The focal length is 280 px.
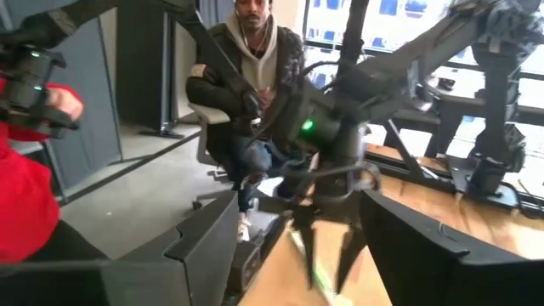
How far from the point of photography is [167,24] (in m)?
2.295

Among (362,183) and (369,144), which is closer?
(362,183)

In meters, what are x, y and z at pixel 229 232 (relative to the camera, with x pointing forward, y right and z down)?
(0.090, -0.016, 0.026)

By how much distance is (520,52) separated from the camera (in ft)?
1.302

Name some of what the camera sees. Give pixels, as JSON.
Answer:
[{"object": "red sleeve", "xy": [25, 204]}, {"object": "seated person", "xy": [246, 76]}]

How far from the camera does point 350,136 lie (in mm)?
326

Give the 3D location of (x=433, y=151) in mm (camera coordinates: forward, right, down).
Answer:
(949, 537, -3)

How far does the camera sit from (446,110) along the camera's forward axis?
89.8cm

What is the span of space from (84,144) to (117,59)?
1.118 metres

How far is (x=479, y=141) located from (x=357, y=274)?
414mm

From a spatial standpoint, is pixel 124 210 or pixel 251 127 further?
pixel 124 210

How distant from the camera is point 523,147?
0.546m

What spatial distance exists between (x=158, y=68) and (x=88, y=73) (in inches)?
32.99

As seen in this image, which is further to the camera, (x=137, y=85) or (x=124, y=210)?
(x=137, y=85)

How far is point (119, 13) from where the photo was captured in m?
2.312

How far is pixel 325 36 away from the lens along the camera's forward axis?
3460 mm

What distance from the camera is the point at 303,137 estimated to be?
1.049ft

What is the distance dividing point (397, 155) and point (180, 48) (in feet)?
7.819
